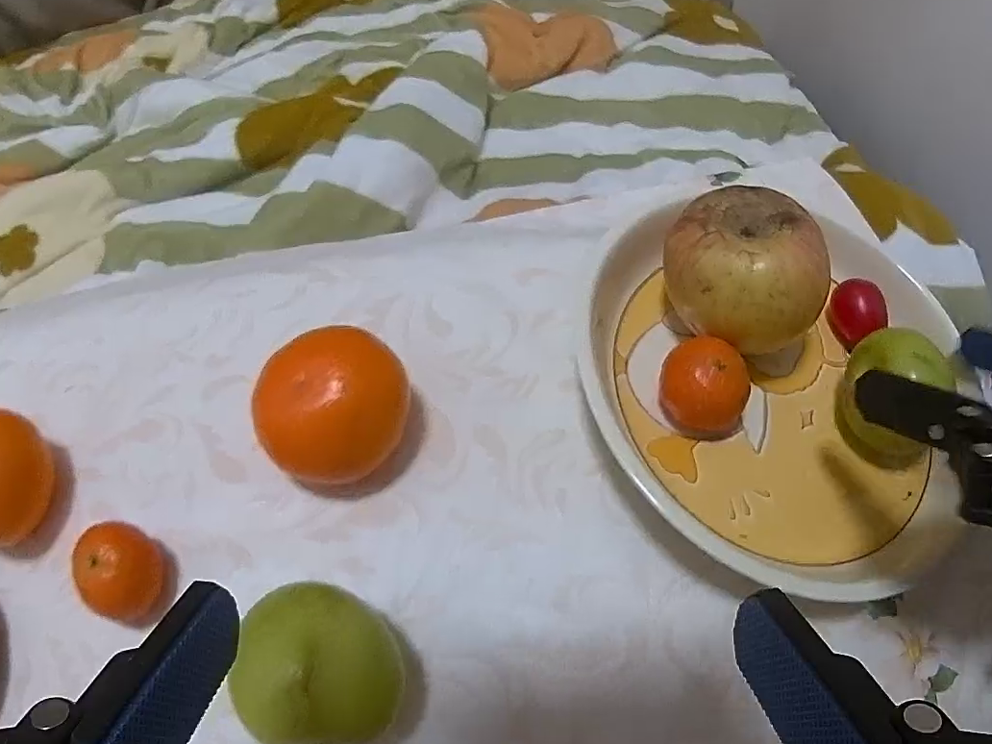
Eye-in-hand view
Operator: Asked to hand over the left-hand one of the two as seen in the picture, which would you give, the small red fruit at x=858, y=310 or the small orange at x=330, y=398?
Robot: The small orange.
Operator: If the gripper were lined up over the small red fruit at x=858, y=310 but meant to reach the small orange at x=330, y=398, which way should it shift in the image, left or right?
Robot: Left.
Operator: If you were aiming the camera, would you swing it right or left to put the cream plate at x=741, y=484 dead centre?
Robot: Right.
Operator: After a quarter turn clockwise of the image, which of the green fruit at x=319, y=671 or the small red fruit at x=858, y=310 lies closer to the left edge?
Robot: The green fruit.
